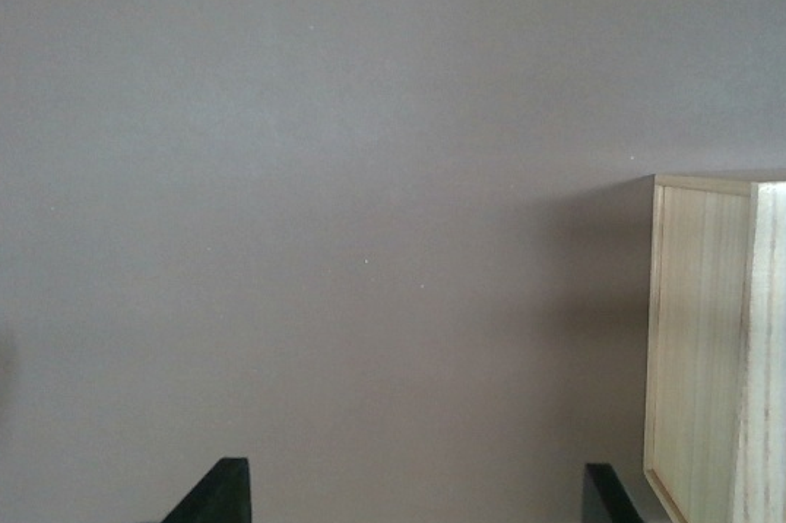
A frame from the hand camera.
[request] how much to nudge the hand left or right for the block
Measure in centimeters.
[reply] It comes to 25.8 cm to the right.
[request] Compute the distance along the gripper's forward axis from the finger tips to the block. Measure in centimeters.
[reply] 25.5 cm.
